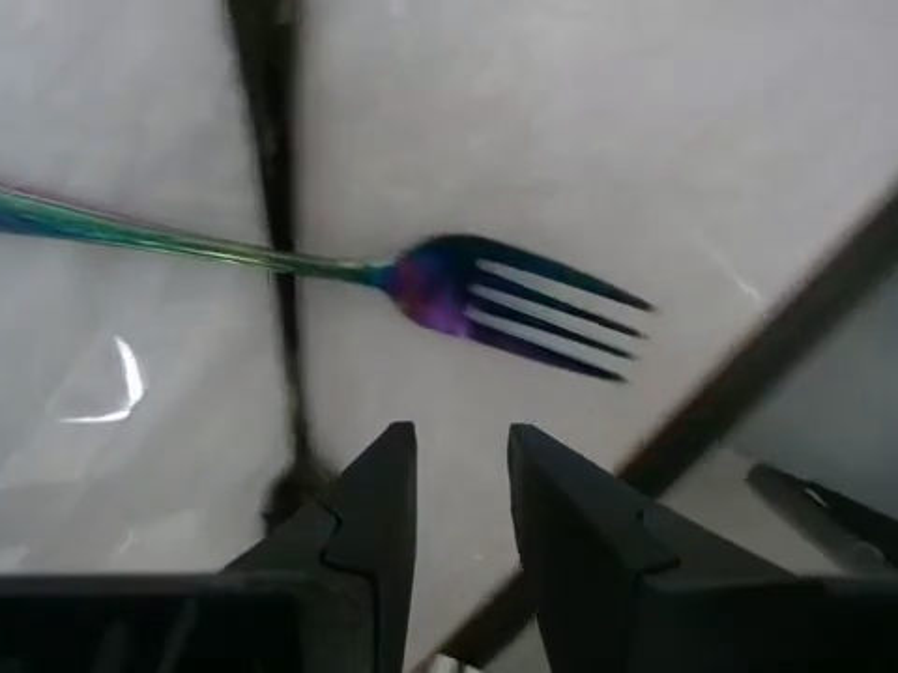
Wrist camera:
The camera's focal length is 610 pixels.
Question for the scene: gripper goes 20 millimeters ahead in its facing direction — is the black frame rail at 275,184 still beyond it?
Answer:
yes
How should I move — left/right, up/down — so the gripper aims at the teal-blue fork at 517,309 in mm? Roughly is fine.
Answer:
16 millimeters to the right, 13 millimeters up
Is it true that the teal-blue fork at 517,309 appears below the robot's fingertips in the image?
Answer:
no
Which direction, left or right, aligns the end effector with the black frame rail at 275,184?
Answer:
left
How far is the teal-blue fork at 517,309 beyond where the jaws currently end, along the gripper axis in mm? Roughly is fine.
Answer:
43 millimeters
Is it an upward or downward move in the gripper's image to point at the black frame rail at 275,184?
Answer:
up
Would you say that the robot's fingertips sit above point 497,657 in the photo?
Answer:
yes
